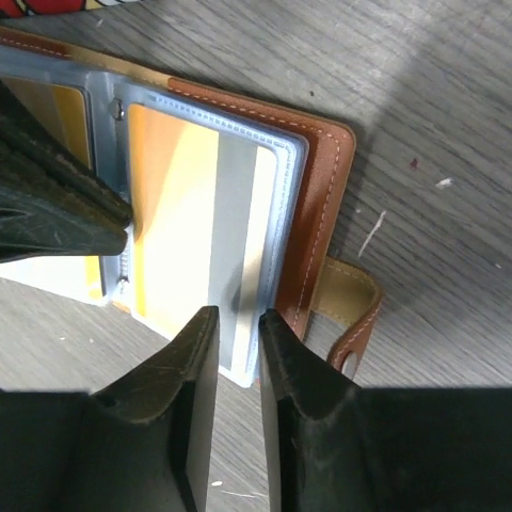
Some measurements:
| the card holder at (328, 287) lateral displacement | Right: 29 millimeters. |
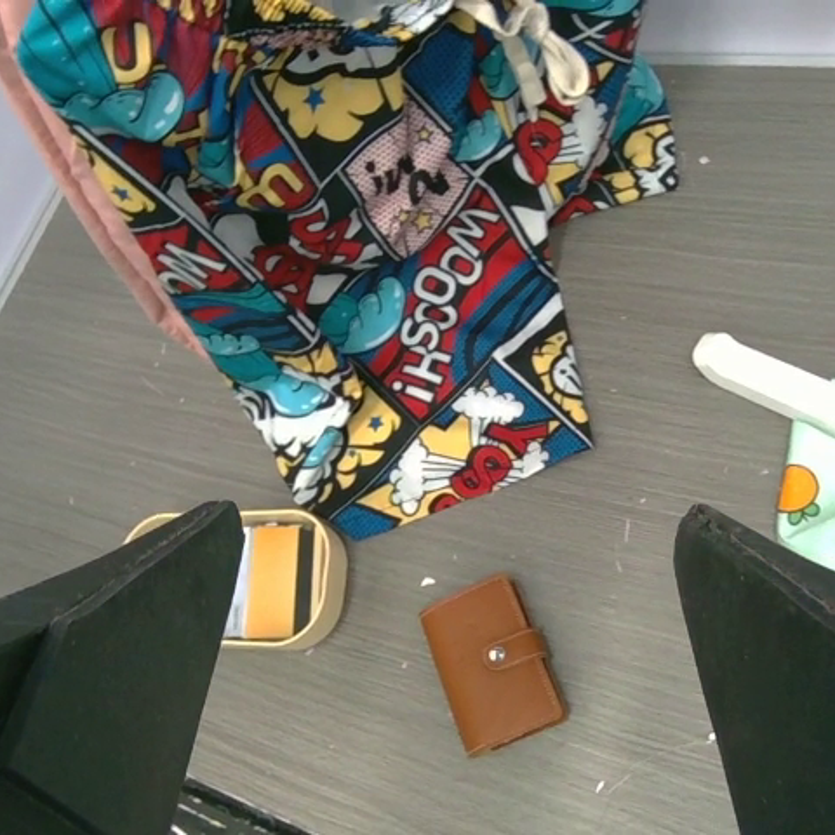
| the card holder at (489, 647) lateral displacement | Right: 18 millimeters. |
